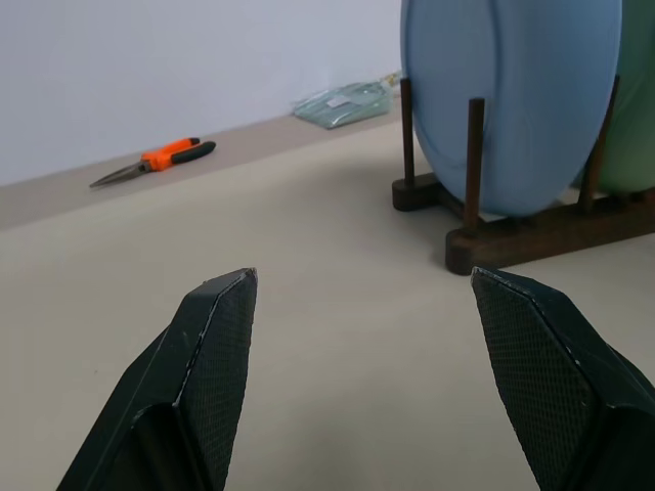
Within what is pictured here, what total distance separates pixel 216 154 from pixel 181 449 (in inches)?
19.71

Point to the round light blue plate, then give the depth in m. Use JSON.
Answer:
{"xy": [509, 103], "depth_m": 0.190}

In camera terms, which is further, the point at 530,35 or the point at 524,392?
the point at 530,35

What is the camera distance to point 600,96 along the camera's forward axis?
0.172 metres

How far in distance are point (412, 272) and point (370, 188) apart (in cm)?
13.4

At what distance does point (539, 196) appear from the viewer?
0.213 m

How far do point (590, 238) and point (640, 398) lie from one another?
0.213 metres

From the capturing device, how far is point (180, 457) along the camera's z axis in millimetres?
61

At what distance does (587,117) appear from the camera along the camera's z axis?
177 millimetres

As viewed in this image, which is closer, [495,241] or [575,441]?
[575,441]

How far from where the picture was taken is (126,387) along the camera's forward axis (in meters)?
0.062

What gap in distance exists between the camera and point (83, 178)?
0.511m

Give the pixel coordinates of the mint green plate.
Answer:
(637,114)

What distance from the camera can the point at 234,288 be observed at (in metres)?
0.086

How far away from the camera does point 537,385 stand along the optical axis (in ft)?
0.235

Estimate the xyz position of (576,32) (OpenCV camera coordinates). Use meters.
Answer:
(0.101, -0.089, 0.162)

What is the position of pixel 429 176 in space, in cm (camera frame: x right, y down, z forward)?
(8.0, -5.8, 32.1)

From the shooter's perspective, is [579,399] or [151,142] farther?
[151,142]
